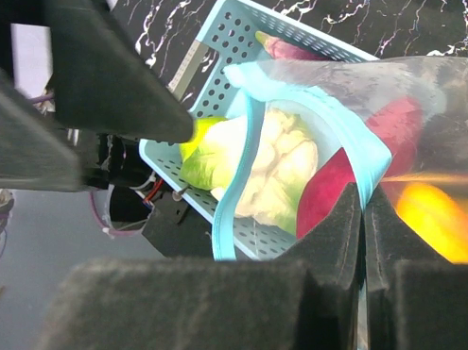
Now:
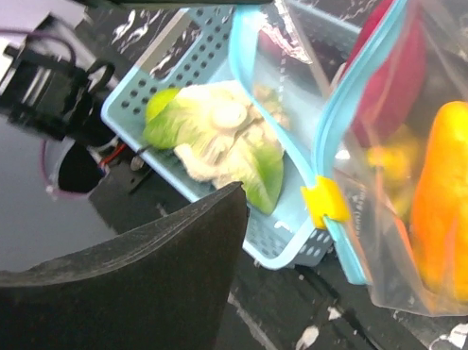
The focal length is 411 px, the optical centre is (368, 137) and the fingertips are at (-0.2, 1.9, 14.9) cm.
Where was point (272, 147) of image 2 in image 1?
[302, 182]
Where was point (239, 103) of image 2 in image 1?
[266, 143]
